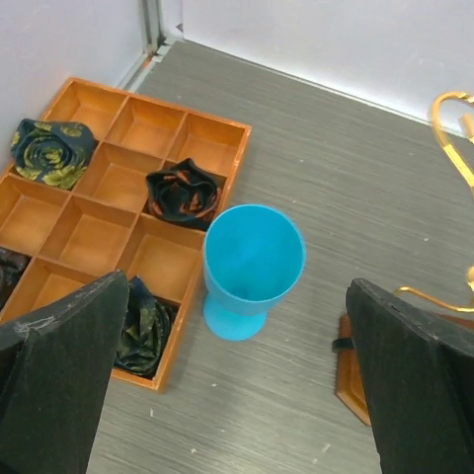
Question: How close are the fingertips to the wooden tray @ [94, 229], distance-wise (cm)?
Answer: 37 cm.

